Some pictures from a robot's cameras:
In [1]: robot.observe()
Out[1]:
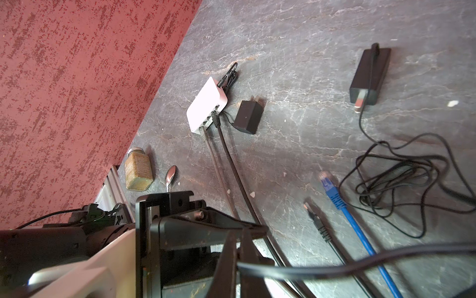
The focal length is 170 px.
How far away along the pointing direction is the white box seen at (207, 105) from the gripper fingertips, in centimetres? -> 28.3
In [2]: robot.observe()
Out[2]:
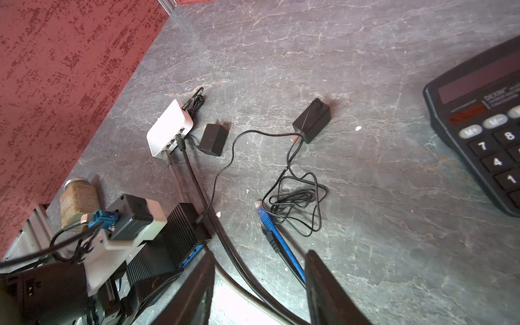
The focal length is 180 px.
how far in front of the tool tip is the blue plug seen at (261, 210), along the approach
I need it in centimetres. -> 13.9
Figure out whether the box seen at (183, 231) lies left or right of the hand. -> left
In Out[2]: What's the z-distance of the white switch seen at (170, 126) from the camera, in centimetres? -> 36.6
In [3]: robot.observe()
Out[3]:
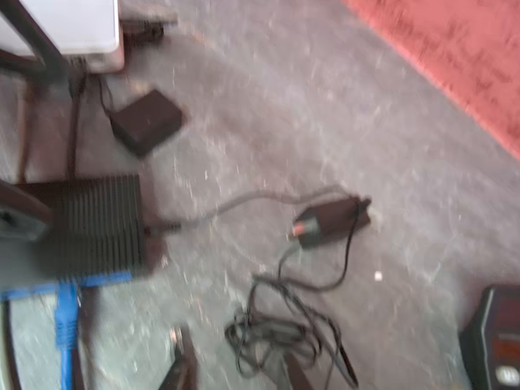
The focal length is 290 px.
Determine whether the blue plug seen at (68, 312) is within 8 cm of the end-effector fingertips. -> no
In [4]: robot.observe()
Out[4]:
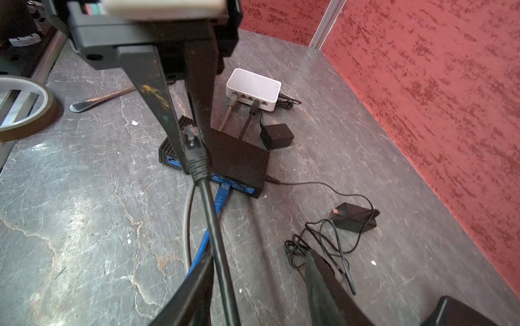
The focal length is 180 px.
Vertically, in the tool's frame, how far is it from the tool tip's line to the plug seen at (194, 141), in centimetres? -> 4.1 up
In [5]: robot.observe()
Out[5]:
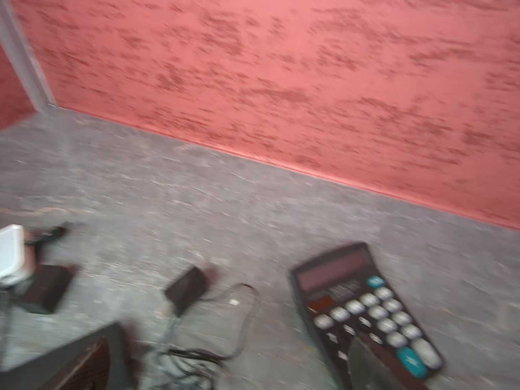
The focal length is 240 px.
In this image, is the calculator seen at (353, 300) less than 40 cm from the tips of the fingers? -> yes
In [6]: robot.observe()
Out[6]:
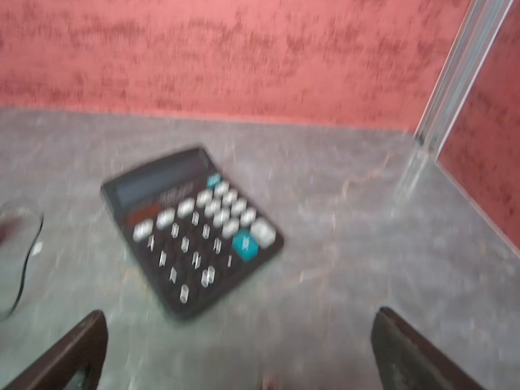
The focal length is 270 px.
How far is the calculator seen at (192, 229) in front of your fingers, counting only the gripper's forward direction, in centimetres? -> 13.6
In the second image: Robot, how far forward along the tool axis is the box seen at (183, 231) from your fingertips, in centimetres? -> 13.6
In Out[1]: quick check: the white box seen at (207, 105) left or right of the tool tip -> left
